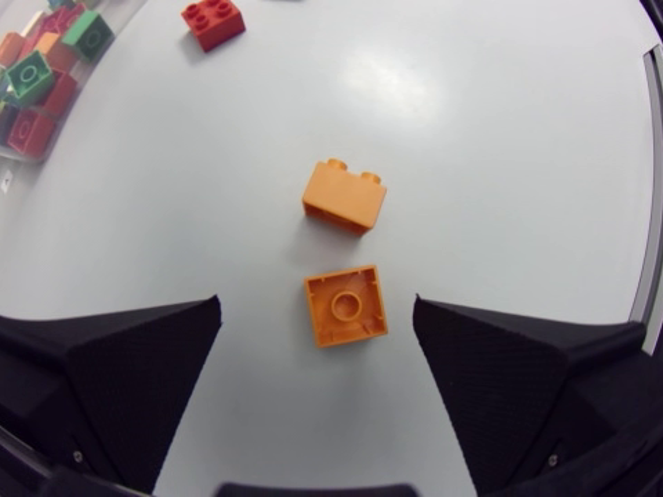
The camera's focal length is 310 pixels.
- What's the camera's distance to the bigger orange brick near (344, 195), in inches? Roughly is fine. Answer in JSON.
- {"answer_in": 5}
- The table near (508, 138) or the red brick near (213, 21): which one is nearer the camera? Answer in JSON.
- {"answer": "red brick"}
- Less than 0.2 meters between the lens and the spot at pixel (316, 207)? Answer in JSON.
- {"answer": true}
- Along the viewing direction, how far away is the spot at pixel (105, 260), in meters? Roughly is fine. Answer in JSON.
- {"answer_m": 0.15}
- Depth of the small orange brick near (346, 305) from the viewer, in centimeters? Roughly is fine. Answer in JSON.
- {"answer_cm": 14}
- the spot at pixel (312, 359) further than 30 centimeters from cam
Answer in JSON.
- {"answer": false}
